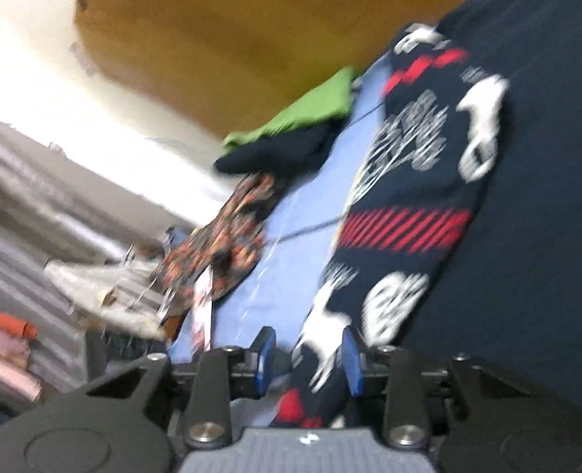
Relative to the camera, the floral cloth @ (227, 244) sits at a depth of 569 mm.
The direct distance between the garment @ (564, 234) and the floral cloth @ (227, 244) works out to 498 mm.
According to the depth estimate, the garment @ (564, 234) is 142 mm from the camera.
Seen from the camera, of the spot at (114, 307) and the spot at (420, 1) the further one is the spot at (114, 307).
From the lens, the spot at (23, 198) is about 1128 mm away.
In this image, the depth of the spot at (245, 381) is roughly 91 mm.
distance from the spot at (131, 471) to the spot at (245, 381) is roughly 52 mm
